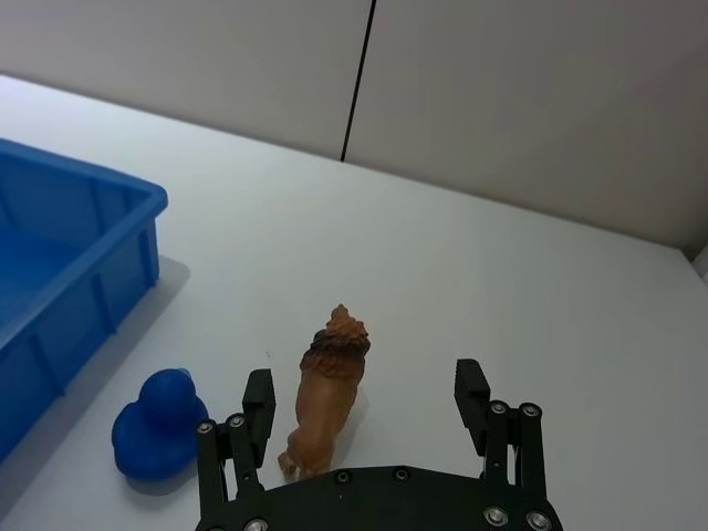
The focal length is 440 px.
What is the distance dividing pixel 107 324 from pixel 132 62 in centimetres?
36.5

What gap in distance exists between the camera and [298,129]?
1.688 ft

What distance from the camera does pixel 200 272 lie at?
344 millimetres

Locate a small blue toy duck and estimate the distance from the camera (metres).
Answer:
(158, 423), 0.213 metres

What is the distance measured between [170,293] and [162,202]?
0.074 meters

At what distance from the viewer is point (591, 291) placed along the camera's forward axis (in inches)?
16.58

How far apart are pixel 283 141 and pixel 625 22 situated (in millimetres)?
363

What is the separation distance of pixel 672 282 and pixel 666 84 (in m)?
0.199

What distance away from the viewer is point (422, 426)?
28.1cm

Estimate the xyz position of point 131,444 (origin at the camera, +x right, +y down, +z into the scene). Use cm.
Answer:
(-10.8, 8.8, 21.3)

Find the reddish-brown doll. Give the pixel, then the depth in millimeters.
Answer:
[326, 389], 222 millimeters

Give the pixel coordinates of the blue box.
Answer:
(77, 254)

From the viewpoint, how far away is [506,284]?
0.408 metres

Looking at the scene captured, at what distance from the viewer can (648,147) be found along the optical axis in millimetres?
453

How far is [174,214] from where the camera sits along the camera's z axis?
0.392 meters

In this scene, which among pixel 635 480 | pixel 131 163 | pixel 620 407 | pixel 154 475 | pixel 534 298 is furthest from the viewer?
pixel 131 163

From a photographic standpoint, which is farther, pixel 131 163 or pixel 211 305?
pixel 131 163

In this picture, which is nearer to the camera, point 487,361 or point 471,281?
point 487,361

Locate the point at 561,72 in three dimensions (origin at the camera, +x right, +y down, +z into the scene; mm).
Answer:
(208, -191, 425)

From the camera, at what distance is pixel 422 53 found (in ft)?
1.440
